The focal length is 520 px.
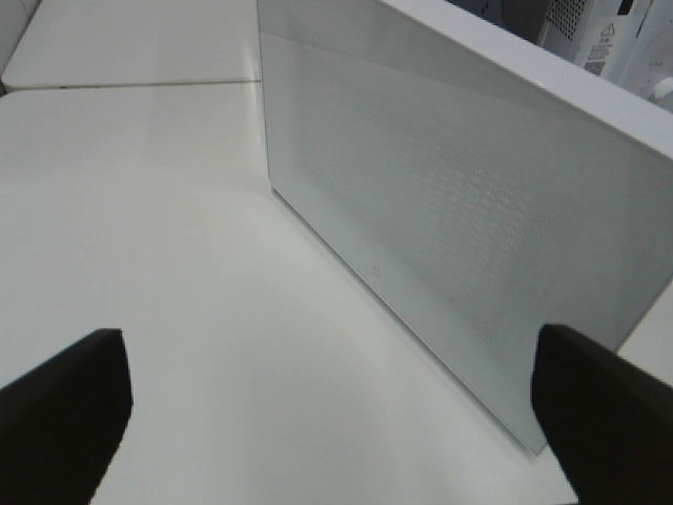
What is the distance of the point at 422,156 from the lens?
1.071ft

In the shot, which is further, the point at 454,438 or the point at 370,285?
the point at 370,285

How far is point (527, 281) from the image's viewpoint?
0.972 ft

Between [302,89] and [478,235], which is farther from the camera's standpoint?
[302,89]

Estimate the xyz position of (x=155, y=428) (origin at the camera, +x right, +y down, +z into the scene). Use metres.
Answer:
(-0.130, 0.144, 0.379)

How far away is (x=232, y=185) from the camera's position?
0.560 meters

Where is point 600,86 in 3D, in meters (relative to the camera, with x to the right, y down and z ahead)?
(0.121, -0.065, 0.237)

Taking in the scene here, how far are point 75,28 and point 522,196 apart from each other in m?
0.773

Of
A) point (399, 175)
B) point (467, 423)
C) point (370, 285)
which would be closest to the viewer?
point (399, 175)

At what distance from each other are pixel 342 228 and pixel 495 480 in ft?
0.739

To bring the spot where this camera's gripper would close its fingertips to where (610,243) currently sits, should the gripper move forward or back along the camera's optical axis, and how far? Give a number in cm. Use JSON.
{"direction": "forward", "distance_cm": 12.2}

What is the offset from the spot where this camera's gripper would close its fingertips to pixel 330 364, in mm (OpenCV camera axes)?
(-3, 77, 296)

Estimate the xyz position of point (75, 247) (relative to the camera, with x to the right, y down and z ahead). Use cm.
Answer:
(-24.6, 1.7, 49.6)

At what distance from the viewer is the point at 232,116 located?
0.648 m

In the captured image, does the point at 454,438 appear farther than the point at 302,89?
No

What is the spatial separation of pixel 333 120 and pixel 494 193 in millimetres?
152

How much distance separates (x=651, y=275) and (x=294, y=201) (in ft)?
1.124

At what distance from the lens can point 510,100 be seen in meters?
0.255

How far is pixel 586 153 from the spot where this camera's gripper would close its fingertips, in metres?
0.172

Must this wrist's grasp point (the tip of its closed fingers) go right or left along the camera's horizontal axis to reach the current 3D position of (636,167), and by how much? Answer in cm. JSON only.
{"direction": "right", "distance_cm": 12.5}

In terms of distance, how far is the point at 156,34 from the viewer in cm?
79.1

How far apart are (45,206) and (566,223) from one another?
49.2 centimetres

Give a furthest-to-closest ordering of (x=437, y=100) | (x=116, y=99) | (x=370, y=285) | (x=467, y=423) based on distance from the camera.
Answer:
(x=116, y=99) > (x=370, y=285) > (x=467, y=423) > (x=437, y=100)

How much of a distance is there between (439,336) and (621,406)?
0.319 metres

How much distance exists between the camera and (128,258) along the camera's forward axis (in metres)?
0.489

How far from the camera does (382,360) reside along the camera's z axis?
0.420 metres

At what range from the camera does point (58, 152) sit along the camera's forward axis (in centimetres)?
59.3
